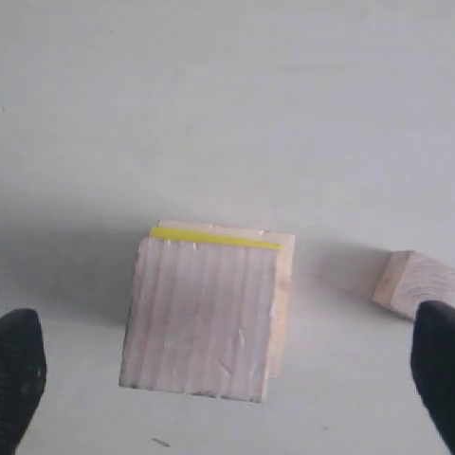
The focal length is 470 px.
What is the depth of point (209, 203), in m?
0.355
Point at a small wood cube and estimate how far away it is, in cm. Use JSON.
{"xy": [414, 279], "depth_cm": 30.3}
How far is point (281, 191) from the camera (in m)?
0.355
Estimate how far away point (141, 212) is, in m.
0.355
